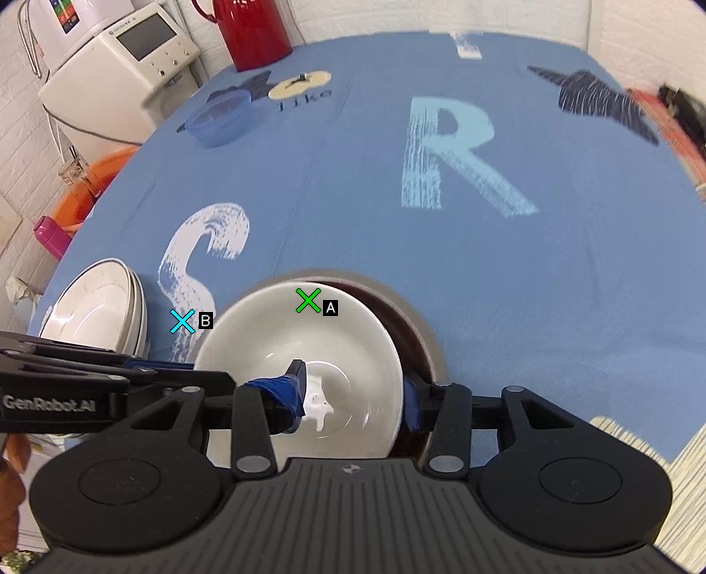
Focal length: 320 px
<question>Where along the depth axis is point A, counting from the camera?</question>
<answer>Approx. 15.0 cm</answer>
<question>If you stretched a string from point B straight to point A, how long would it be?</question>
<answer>Approx. 16.5 cm</answer>
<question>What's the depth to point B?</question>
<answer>Approx. 25.4 cm</answer>
